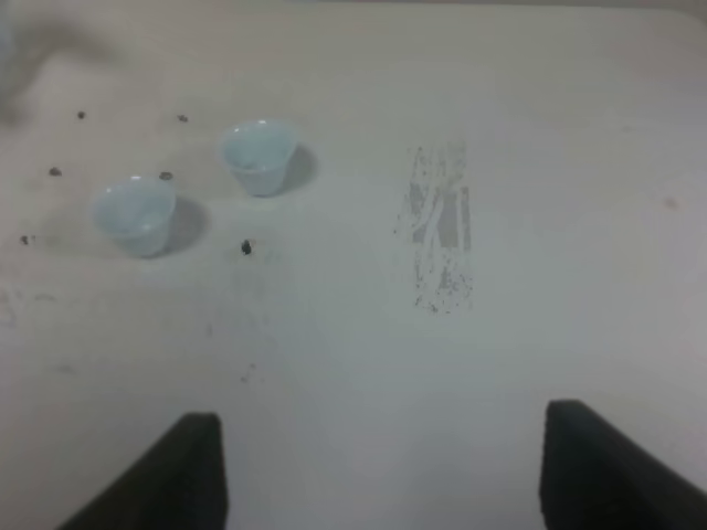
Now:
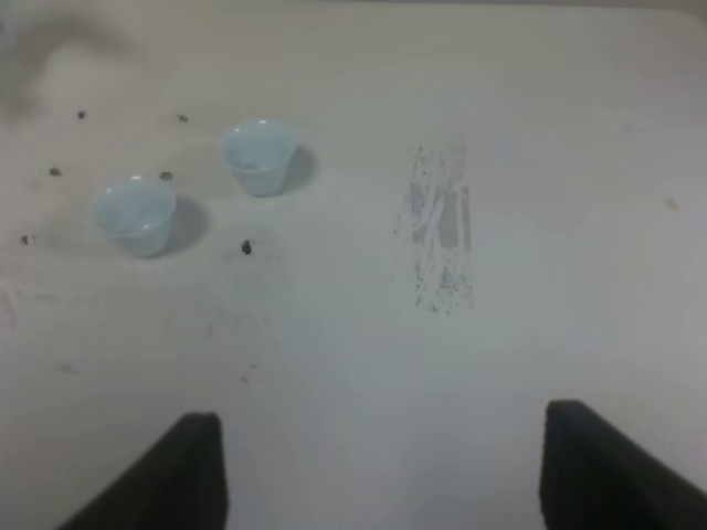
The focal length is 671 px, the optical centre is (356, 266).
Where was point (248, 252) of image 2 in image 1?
[247, 252]
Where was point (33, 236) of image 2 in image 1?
[33, 236]
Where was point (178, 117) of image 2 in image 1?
[178, 117]
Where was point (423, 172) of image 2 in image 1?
[423, 172]
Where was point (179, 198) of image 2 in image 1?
[179, 198]
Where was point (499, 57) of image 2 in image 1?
[499, 57]
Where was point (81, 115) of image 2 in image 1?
[80, 115]
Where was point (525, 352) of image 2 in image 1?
[524, 353]
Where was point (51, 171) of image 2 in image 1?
[50, 171]
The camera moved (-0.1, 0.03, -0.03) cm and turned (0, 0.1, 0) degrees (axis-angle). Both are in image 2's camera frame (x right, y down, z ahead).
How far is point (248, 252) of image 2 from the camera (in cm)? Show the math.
In image 1: (247, 252)
Lens distortion: small
Without the rotation = (247, 252) rotated by (0, -0.1, 0) degrees = (246, 252)
Disparity in x = 246 - 248 = -2 px, too small to triangulate
Depth by eye ≈ 48.6 cm
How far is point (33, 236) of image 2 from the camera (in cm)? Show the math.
In image 1: (33, 236)
Lens distortion: small
Without the rotation = (33, 236) rotated by (0, -0.1, 0) degrees = (32, 236)
Disparity in x = 32 - 33 = -1 px, too small to triangulate
Depth by eye ≈ 49.2 cm
